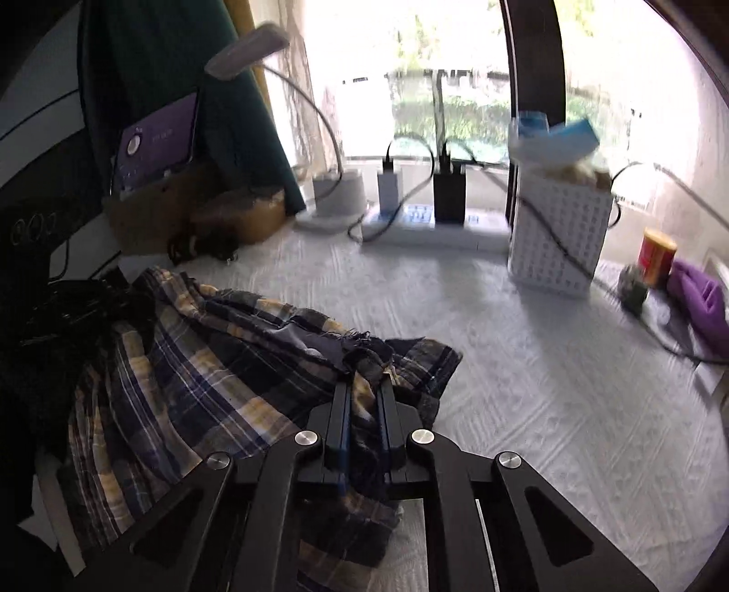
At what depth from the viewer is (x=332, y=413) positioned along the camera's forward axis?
9.1 cm

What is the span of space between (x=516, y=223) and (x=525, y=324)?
0.10 m

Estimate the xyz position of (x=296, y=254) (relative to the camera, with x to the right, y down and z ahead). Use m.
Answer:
(-0.087, -0.075, 0.362)

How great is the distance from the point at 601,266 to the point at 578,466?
0.896ft

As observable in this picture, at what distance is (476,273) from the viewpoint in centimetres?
28.8

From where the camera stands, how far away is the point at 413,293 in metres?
0.28

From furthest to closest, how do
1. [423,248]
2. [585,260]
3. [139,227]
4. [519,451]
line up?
[139,227] > [423,248] > [585,260] > [519,451]

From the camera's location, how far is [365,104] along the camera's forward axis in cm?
151.6

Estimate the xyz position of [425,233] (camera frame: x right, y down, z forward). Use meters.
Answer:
(0.081, -0.098, 0.340)

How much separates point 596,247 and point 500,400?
18.8 centimetres

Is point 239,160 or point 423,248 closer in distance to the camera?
point 423,248

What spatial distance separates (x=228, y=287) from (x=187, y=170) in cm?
26.5

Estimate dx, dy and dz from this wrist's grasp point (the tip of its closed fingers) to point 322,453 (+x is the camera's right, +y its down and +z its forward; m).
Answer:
(-0.012, 0.005, -0.056)

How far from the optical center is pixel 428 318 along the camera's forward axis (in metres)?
0.24

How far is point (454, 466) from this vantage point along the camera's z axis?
0.06 m

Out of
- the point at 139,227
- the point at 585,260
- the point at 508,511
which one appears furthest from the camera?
the point at 139,227

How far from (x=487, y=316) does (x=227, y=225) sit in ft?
1.22

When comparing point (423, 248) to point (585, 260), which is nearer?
point (585, 260)

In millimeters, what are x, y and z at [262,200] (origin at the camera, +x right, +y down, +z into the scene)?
(-155, -172, 393)

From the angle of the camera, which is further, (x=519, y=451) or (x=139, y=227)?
(x=139, y=227)

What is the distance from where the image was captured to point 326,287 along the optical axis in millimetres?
297

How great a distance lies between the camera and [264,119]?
33.8 centimetres

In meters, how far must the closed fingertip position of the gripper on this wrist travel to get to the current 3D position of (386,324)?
0.12

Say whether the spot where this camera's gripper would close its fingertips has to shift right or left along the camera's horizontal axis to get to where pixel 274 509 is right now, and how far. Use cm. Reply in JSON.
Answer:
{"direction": "left", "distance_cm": 2.0}

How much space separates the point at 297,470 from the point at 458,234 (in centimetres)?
32.5

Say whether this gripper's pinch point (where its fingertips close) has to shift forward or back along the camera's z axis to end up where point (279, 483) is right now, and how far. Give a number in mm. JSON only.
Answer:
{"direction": "back", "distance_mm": 72}

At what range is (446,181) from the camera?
302mm
